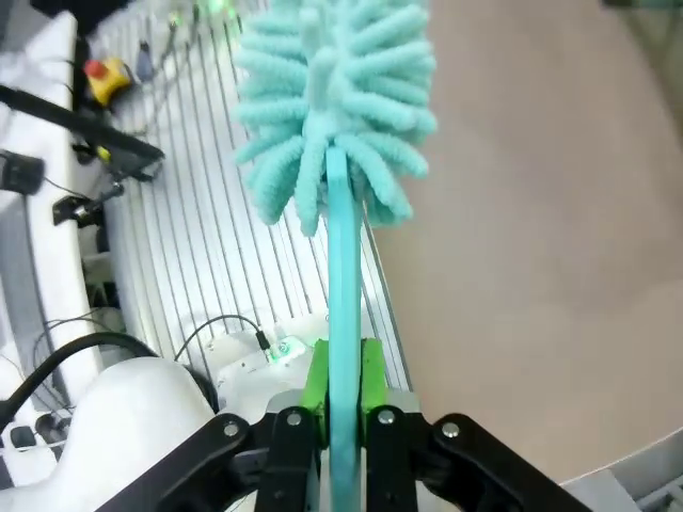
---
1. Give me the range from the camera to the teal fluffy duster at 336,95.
It's roughly 0.110 m from the lens.
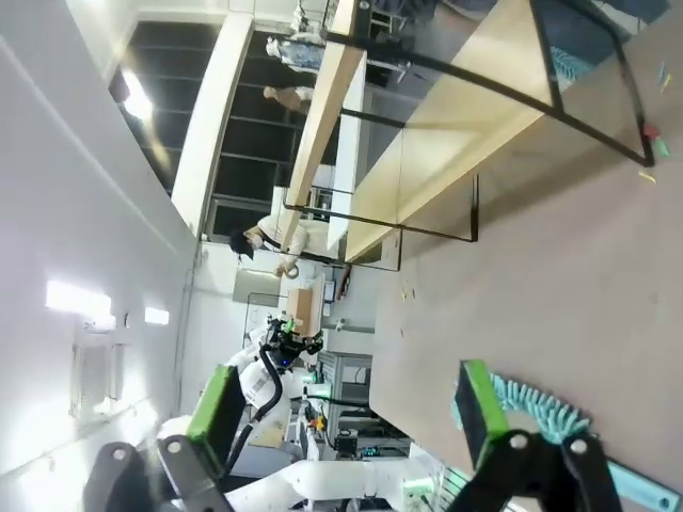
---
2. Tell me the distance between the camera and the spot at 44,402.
Roughly 1.896 m from the viewpoint.
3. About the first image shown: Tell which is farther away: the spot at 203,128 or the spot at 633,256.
The spot at 203,128 is further.
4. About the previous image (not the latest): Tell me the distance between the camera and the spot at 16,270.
I'd estimate 0.599 m.
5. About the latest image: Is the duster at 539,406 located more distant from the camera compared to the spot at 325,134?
yes
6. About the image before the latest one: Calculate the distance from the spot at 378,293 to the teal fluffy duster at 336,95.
Around 0.451 m, point to point.
